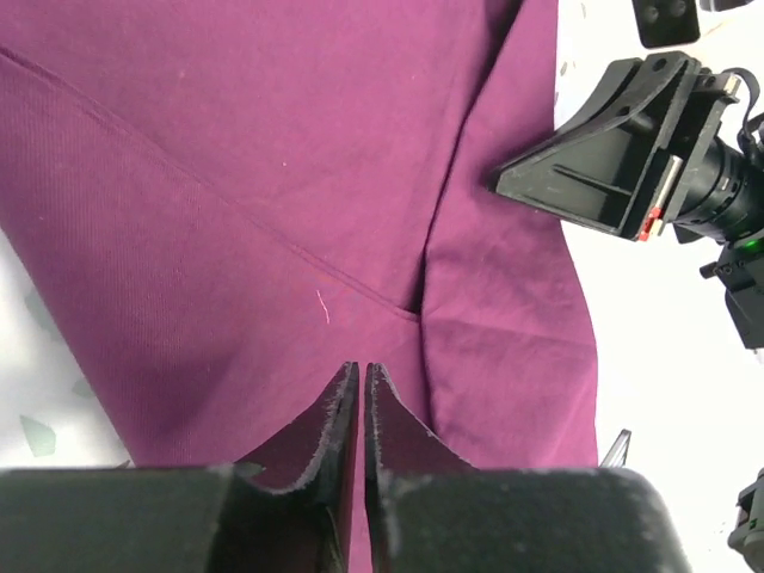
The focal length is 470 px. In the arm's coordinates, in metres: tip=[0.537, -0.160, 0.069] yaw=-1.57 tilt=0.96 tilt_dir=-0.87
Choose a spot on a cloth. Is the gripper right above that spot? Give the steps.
Cloth: at (245, 208)
Spot straight below the gripper: (285, 333)
Offset right in the picture ~ -0.010 m
Offset up in the picture ~ 0.047 m
Picture right, in the arm's axes = (cos(yaw), sin(yaw)) = (cos(-1.57), sin(-1.57)) = (0.001, -1.000)
Picture up, in the arm's axes = (-sin(yaw), cos(yaw)) = (1.000, 0.001)
Move = offset right * picture right + offset up * picture up = -0.010 * (0.001, -1.000) + 0.047 * (1.000, 0.001) = (0.047, 0.010) m
Target = tip + move = (0.537, -0.160) + (0.047, 0.010) = (0.584, -0.150) m
Length of the move = sqrt(0.047**2 + 0.010**2) = 0.048 m
Lined up (within 0.02 m)? 0.048 >= 0.02, so no
